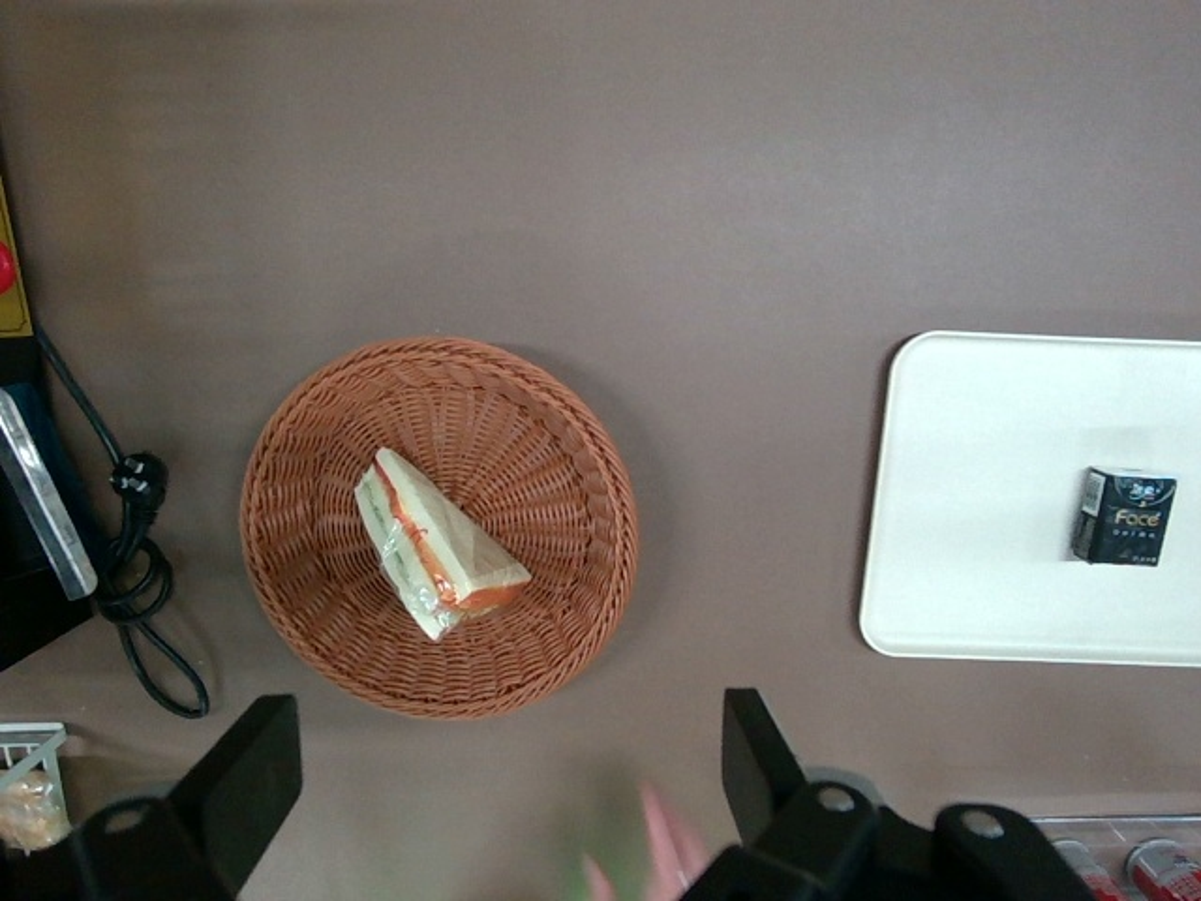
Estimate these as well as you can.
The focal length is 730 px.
If you measured from the camera, would the sandwich or the cream tray be closer? Use a full sentence.
The nearer to the camera, of the sandwich and the cream tray, is the sandwich.
Can I get the width of the round reddish-brown basket? Use a full sentence.
The breadth of the round reddish-brown basket is about 29.0 centimetres.
